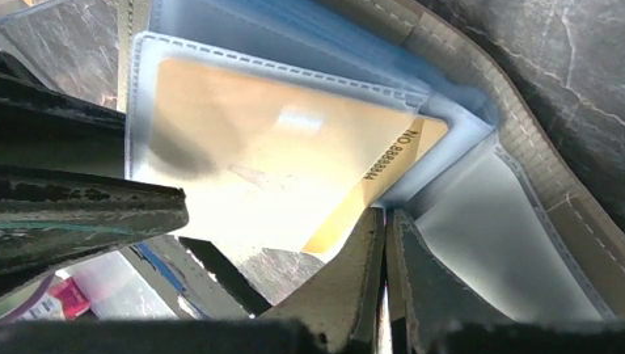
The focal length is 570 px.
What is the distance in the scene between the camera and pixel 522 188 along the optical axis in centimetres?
10.7

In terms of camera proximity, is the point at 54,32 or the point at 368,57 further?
the point at 54,32

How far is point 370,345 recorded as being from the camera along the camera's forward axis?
0.228 ft

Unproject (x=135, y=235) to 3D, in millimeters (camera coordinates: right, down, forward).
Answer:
(-37, 12, 128)

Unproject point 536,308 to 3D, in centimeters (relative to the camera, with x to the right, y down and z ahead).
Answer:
(4.8, 2.8, 11.6)

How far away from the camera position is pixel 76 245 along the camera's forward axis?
0.123m

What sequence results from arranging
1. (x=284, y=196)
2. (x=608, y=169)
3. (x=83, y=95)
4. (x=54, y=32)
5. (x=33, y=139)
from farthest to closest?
(x=83, y=95) > (x=54, y=32) > (x=284, y=196) > (x=33, y=139) > (x=608, y=169)

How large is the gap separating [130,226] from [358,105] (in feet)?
0.176

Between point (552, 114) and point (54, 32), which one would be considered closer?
point (552, 114)

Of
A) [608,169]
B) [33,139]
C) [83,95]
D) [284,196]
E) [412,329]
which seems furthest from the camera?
[83,95]

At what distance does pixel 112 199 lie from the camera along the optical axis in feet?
0.379

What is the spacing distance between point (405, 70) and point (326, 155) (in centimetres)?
2.8

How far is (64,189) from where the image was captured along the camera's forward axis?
4.31 inches

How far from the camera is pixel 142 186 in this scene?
122 millimetres

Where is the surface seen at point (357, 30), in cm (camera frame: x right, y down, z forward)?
(0.9, -2.8, 10.6)

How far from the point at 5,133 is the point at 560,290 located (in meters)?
0.111

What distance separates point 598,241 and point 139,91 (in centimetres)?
9.0

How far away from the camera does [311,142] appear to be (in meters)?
0.119

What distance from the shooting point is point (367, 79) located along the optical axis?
103 millimetres

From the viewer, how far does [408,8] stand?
0.102 meters

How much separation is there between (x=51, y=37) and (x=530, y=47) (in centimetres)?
28.0

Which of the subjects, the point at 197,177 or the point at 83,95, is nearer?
the point at 197,177

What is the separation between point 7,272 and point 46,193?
0.097ft
